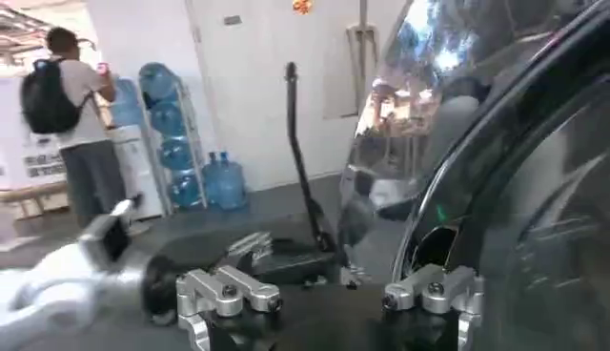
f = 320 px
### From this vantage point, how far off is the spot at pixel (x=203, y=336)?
5 inches

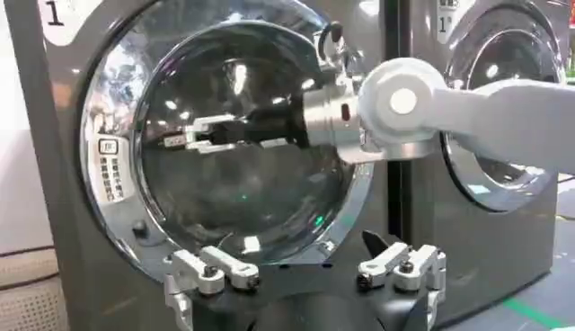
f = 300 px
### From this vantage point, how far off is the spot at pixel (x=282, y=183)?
24 inches

